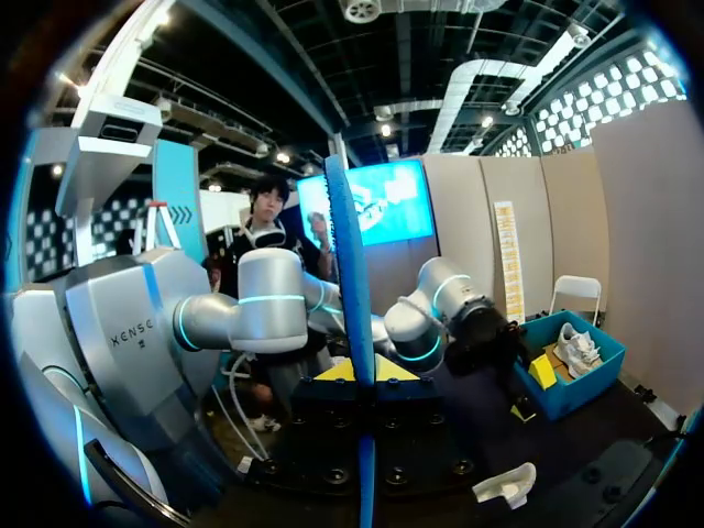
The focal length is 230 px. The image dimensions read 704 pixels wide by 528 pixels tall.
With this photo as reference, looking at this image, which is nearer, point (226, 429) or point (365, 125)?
point (226, 429)

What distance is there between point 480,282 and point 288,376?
6.130 ft

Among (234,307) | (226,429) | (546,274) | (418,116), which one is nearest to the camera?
(234,307)

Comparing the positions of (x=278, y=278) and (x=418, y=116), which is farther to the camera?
(x=418, y=116)

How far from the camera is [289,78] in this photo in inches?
109.24

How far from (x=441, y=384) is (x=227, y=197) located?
3.687 m

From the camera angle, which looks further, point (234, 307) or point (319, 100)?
point (319, 100)

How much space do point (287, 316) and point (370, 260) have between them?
6.137 ft

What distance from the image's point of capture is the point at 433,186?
6.007ft

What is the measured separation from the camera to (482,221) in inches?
79.11

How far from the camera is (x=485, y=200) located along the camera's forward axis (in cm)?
199.9

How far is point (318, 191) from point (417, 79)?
12.877 ft

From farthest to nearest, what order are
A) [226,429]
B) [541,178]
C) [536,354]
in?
[541,178] > [226,429] > [536,354]

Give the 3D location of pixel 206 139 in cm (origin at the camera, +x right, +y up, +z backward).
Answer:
(-346.0, 281.8, -346.8)

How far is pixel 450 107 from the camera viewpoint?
3898 mm

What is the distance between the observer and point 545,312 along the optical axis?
208.6 centimetres

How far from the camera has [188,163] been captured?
71.38 inches

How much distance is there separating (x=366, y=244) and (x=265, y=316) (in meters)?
1.566

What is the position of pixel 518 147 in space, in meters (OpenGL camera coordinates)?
(4.116, 3.345, -4.678)

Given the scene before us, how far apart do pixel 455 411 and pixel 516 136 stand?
22.701ft

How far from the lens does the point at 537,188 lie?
1.883 metres

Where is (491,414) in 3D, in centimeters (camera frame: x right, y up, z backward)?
(35.8, -41.7, -50.7)

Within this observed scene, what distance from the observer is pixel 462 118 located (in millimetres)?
4476
